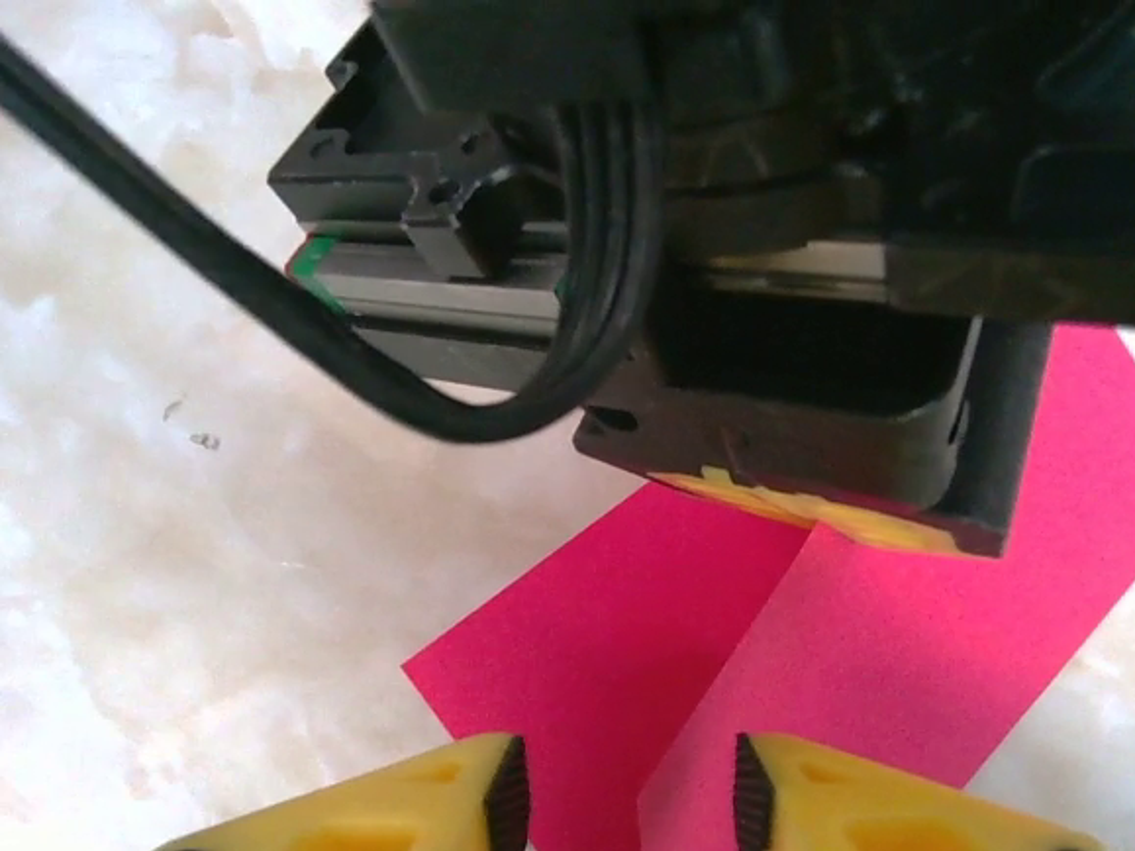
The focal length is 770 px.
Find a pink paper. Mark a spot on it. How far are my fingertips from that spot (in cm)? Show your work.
Where the fingertips would meet: pixel (632, 770), depth ≈ 9.3 cm
Pink paper: pixel (898, 661), depth ≈ 17.7 cm
Forward = object depth − fingertip depth = 17.7 − 9.3 = 8.4 cm
Right of the fingertips ≈ 6.2 cm
Down from the fingertips ≈ 0.7 cm
Total distance = √(forward² + right² + down²) = √(8.4² + 6.2² + 0.7²) = 10.5 cm
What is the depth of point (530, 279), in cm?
7.1
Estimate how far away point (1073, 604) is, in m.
0.192
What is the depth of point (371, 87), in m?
0.089
